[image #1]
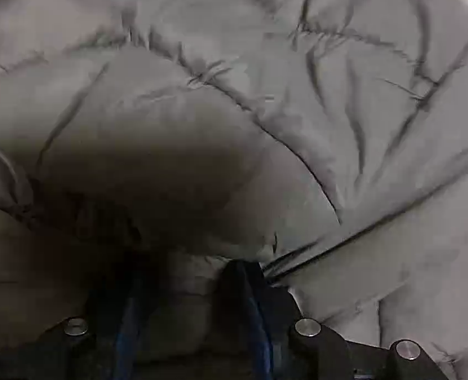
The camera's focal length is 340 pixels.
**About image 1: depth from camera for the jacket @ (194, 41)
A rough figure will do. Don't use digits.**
Thirteen centimetres

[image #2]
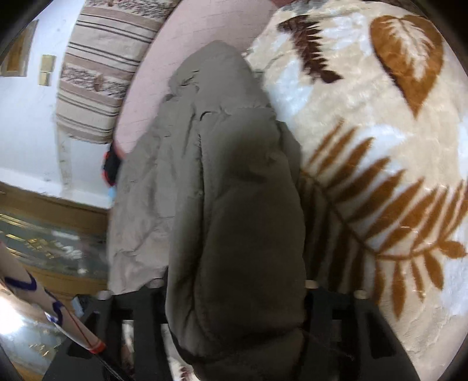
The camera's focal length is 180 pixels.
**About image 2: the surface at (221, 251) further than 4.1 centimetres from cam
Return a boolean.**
True

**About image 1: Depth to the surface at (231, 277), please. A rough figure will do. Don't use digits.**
Eleven centimetres

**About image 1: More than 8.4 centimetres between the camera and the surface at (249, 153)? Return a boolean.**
True

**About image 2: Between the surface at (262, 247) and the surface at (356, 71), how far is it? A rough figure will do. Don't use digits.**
Twenty centimetres

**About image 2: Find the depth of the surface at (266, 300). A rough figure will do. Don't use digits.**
Six centimetres

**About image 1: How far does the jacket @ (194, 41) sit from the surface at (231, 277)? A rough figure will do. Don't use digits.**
Nine centimetres

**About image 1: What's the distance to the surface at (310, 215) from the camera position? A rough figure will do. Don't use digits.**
Twelve centimetres

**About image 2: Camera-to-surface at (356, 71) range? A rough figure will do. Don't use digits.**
Twelve centimetres

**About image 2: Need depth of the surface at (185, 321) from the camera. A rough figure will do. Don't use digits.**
Seven centimetres

